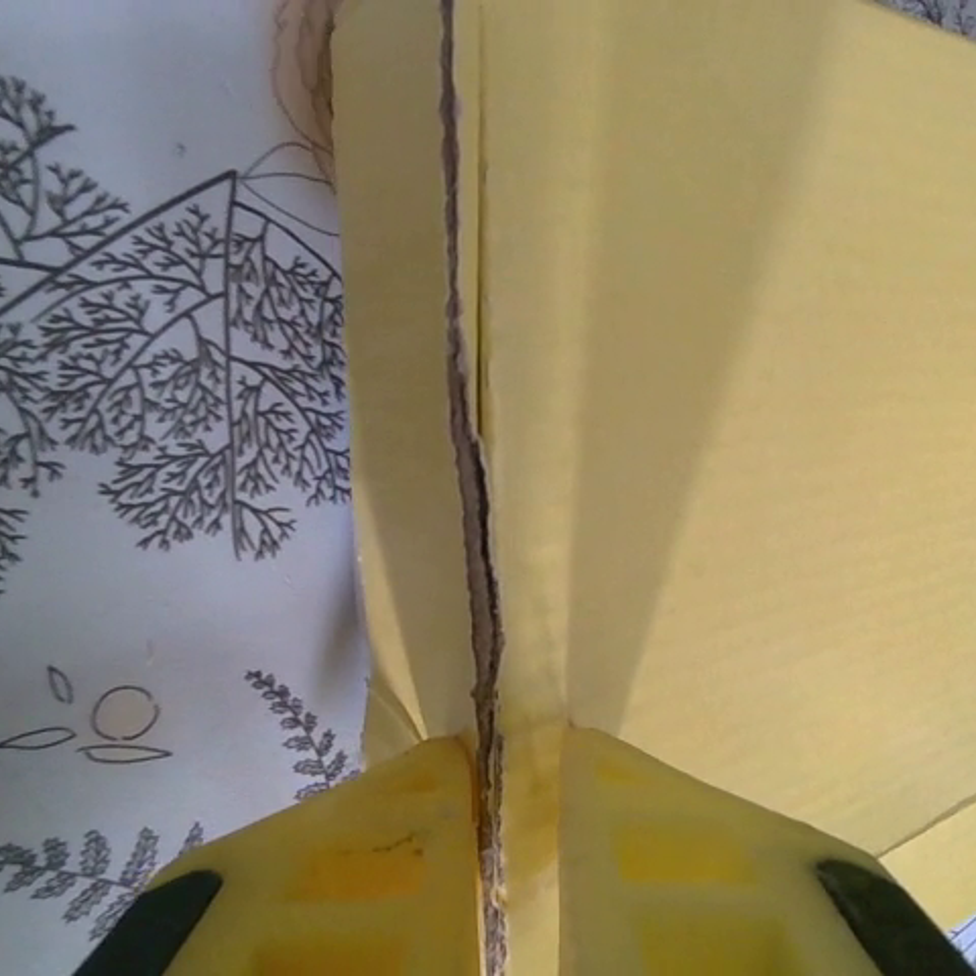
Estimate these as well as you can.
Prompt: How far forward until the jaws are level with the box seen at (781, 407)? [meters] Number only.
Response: 0.031

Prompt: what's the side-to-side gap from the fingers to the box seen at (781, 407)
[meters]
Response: right 0.035

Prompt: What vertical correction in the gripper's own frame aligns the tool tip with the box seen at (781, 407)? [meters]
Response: up 0.035

